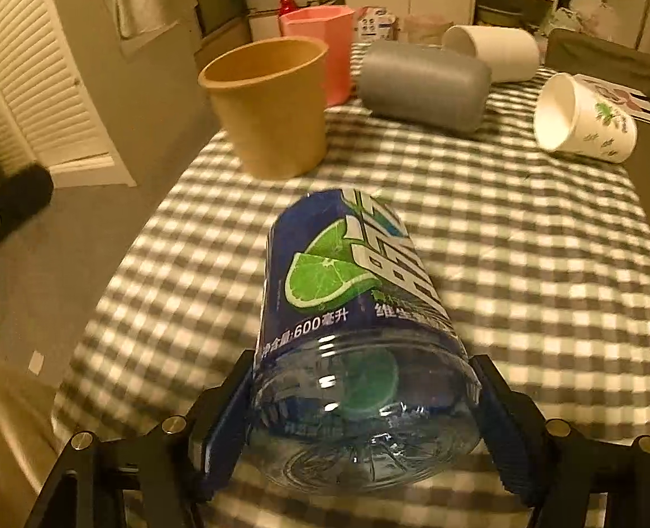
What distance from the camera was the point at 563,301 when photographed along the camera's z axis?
6.43 inches

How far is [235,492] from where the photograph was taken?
13.0cm

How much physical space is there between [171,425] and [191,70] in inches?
64.65

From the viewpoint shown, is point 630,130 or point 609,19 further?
point 609,19

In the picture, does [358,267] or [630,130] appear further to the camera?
[630,130]

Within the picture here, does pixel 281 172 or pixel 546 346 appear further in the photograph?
pixel 281 172

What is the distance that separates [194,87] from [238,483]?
1638mm

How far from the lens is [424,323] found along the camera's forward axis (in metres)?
0.092

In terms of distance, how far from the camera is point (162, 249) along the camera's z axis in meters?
0.228

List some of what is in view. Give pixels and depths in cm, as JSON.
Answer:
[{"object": "checked tablecloth", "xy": [534, 249], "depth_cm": 18.8}, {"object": "pink cup", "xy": [319, 32], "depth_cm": 24.4}, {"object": "blue plastic bottle", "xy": [355, 305], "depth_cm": 9.3}, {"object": "brown paper cup", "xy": [268, 106], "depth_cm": 19.8}]

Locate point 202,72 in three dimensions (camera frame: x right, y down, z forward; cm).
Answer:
(-9.0, -13.4, 20.6)

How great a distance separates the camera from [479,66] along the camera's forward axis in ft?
0.719

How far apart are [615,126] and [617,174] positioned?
0.165ft

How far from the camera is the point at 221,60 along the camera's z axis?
219mm

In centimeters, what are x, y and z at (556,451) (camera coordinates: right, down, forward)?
(5.3, 4.5, 5.8)

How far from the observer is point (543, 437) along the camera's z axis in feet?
0.206

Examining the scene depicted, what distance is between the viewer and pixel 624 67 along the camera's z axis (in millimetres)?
649

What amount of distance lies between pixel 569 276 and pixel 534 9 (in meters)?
2.150
